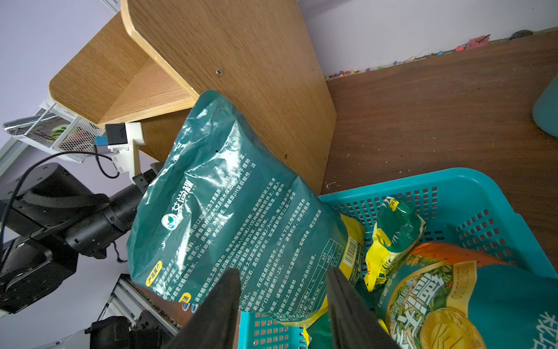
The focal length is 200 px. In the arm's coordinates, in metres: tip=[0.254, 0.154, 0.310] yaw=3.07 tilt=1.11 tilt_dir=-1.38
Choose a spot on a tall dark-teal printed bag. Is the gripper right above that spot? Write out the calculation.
Tall dark-teal printed bag: at (230, 196)
Where the gripper would land: (367, 302)
Error right in the picture ~ -0.079 m
Error up in the picture ~ 0.079 m
Picture right, in the arm's axes = (cos(yaw), sin(yaw)) = (cos(3.07), sin(3.07)) = (-0.997, 0.072)
Picture up, in the arm's axes = (-sin(yaw), cos(yaw)) = (-0.072, -0.997)
Move = error right * picture right + error up * picture up = -0.079 * (-0.997, 0.072) + 0.079 * (-0.072, -0.997) = (0.073, -0.084) m
Target = tip + move = (0.254, 0.154) + (0.073, -0.084) = (0.327, 0.070) m
Length of the move = sqrt(0.073**2 + (-0.084)**2) = 0.111 m
Lined up (within 0.02 m)? 0.111 >= 0.02, so no
